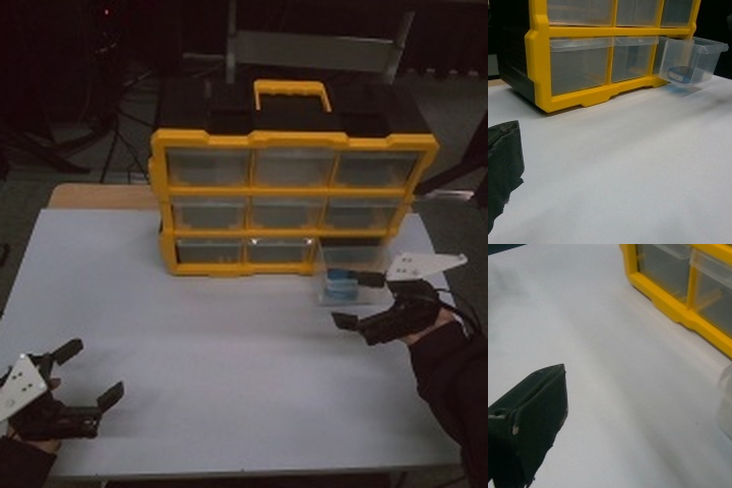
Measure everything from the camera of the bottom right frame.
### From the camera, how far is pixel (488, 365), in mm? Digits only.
327

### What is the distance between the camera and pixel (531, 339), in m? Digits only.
0.346

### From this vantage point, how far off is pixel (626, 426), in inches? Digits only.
9.4

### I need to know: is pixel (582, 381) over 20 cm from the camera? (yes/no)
Yes

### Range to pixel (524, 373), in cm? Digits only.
30.8

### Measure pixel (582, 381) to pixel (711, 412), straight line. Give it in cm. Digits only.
14.8

